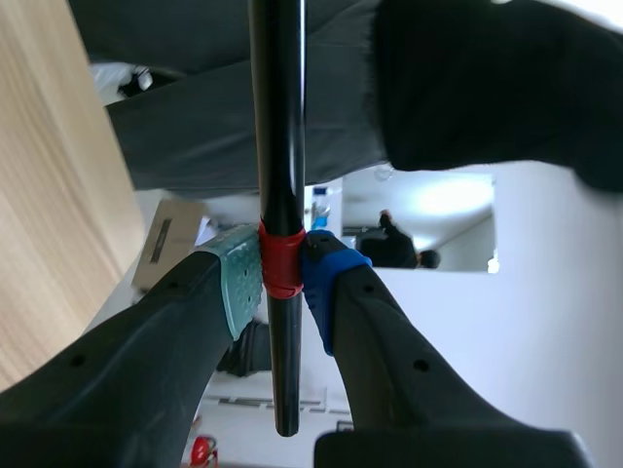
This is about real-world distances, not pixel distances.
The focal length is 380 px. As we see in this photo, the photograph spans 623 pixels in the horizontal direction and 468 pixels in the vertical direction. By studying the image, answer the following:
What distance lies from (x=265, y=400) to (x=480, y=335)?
1.296m

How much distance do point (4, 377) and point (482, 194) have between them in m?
2.480

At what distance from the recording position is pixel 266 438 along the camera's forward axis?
6.837 feet

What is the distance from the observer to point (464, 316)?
2.258 metres

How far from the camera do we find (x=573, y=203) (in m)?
2.271

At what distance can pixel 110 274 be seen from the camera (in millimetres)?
423

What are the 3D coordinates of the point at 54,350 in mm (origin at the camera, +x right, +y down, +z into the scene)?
(-243, 110, 348)

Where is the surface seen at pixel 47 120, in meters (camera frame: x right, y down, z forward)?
(-0.235, -0.097, 0.327)

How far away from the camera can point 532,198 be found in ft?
7.558

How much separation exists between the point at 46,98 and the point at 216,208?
183.2 centimetres

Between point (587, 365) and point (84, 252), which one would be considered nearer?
point (84, 252)

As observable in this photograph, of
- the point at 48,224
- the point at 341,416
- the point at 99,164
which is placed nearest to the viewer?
the point at 48,224

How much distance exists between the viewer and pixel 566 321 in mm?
2189

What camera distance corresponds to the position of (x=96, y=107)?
38.8cm

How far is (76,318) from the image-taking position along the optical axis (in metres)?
0.371

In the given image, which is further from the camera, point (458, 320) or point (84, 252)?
point (458, 320)

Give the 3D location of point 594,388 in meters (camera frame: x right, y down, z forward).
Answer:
(1.570, 0.889, 2.131)

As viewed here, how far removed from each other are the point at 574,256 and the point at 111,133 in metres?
2.531

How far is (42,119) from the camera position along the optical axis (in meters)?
0.321

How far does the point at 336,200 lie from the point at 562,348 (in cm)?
157.2

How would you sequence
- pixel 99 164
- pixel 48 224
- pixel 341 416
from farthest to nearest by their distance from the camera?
1. pixel 341 416
2. pixel 99 164
3. pixel 48 224

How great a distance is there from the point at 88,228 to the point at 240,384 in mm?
1992

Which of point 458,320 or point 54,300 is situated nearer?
point 54,300
